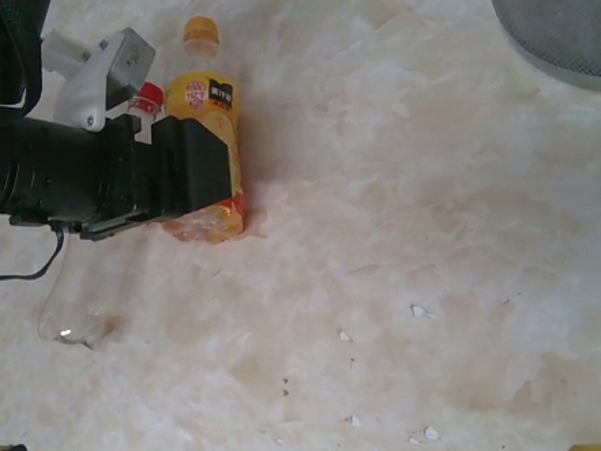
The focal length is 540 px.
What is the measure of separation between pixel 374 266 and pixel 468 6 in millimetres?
201

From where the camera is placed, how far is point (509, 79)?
357mm

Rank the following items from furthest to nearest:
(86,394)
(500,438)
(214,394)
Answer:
(86,394) > (214,394) > (500,438)

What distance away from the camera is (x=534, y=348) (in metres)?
0.286

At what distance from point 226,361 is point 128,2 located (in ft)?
1.549

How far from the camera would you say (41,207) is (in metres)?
0.283

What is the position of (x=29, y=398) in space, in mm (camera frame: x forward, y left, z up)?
(482, 253, -161)

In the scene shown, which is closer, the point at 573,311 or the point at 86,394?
the point at 573,311

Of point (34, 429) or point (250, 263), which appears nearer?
point (250, 263)

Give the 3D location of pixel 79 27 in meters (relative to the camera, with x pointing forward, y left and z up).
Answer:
(0.691, 0.279, 0.248)

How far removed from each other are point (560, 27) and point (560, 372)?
18.1 cm

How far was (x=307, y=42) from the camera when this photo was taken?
0.466 meters

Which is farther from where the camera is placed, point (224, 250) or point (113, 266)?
point (113, 266)

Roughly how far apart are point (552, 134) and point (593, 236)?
70 millimetres

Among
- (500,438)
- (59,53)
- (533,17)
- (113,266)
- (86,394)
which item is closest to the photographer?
(500,438)

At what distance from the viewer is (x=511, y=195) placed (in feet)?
1.069

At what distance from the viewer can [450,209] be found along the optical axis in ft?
1.125

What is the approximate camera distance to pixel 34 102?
25.7 cm

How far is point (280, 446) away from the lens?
13.34 inches

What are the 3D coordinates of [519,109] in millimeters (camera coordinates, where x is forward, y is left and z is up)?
(345, -138, 72)

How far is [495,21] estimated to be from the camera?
378 millimetres

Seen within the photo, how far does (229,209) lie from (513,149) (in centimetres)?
19.4

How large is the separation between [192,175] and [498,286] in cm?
19.2
